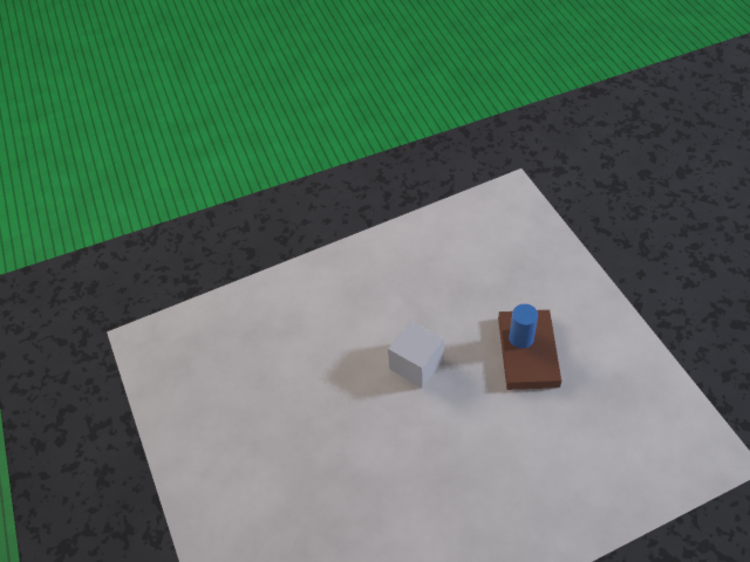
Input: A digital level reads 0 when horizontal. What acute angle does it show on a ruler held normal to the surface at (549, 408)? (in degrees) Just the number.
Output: 90
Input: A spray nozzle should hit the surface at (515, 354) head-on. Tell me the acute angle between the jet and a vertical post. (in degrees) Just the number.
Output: 1
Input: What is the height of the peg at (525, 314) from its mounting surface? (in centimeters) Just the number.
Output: 4
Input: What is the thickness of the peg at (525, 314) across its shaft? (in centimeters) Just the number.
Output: 2
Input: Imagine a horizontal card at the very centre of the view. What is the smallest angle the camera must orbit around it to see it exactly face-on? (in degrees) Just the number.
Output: 36
